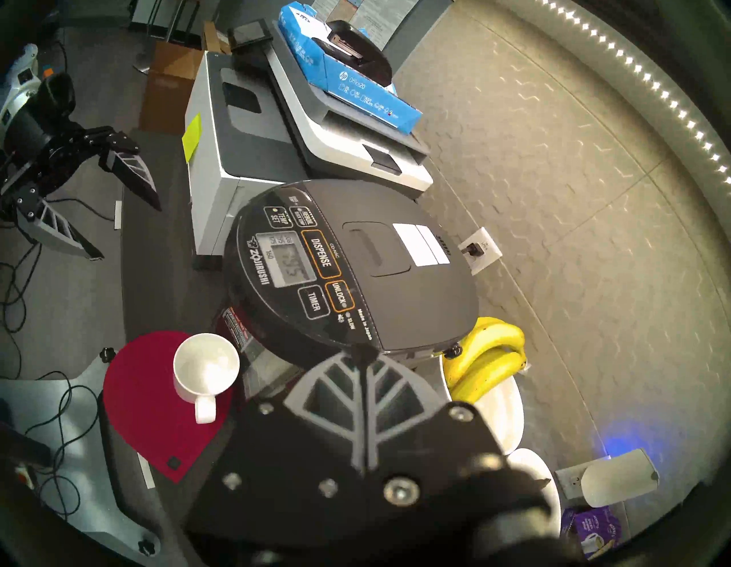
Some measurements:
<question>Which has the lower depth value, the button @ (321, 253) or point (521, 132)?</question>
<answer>the button @ (321, 253)</answer>
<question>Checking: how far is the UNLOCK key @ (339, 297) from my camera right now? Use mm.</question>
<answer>196 mm</answer>
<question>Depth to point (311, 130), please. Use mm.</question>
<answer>368 mm</answer>
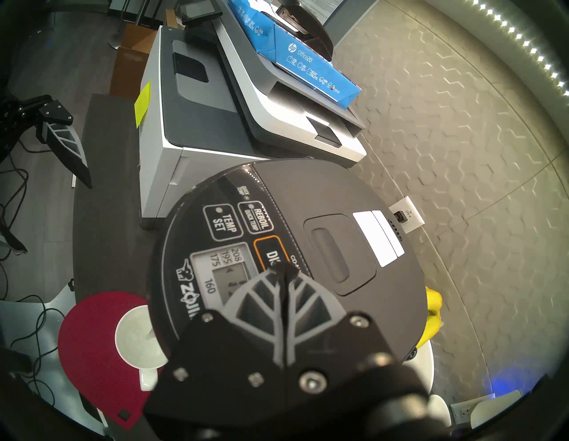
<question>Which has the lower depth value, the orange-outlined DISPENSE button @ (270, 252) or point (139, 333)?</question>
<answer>the orange-outlined DISPENSE button @ (270, 252)</answer>
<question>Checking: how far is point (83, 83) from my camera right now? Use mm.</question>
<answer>1418 mm</answer>
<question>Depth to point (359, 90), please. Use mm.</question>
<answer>392 mm</answer>
